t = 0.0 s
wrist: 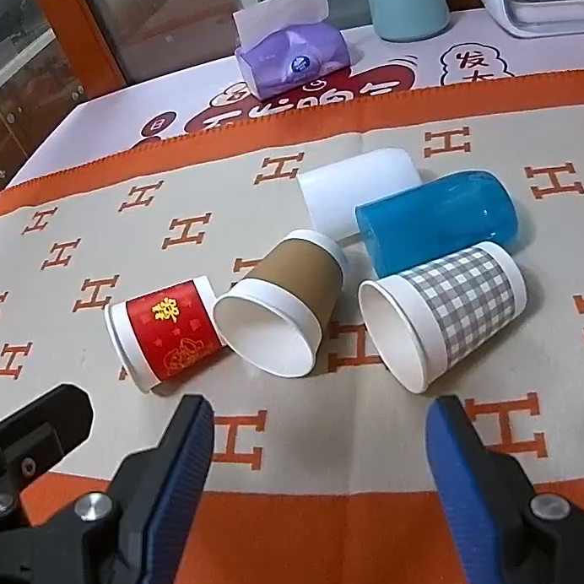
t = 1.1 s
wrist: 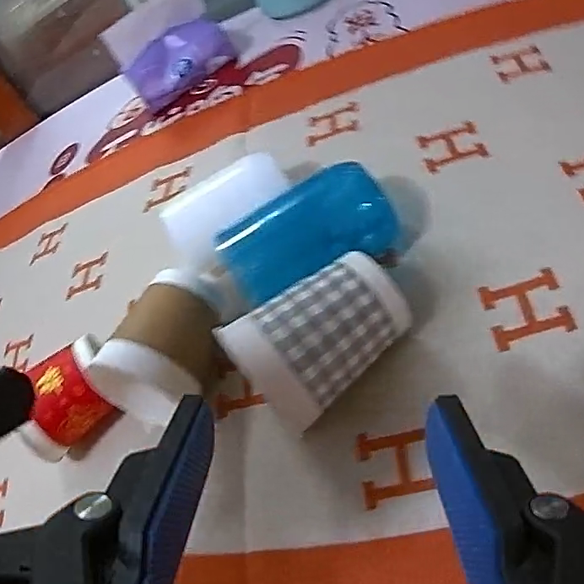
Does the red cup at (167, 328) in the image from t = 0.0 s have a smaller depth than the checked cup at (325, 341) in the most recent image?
no

